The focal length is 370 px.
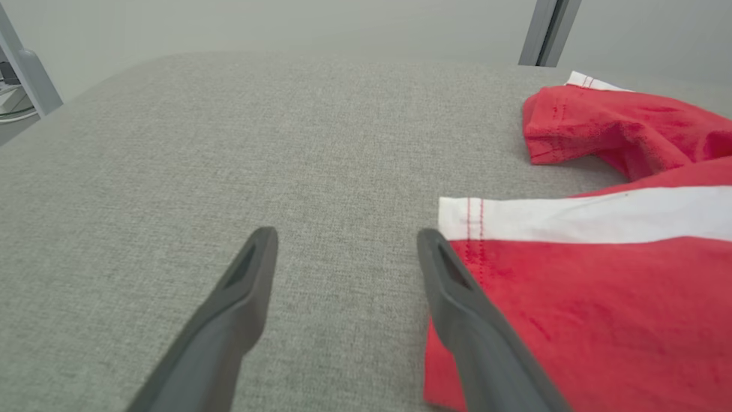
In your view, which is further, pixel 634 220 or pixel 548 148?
pixel 548 148

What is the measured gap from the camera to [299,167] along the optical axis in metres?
0.220

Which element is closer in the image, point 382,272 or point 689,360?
point 689,360

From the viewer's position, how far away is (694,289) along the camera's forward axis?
11.4 centimetres

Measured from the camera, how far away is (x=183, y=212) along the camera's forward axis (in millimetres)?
194

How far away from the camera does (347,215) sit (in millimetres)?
190

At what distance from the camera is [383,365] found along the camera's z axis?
5.30 inches

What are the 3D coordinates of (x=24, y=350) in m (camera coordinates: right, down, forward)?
(-0.137, 0.058, 0.139)

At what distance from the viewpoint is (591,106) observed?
0.684 feet

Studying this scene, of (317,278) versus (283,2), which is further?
(283,2)

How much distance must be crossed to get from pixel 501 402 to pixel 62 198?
0.816 feet

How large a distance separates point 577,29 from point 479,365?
69.9 cm

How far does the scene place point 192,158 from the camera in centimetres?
23.1

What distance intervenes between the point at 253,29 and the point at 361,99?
48.5 centimetres

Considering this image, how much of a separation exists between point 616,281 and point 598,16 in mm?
634

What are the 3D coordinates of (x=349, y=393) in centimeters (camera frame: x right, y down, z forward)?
(-0.6, 6.6, 12.8)

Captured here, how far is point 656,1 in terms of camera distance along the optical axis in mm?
553
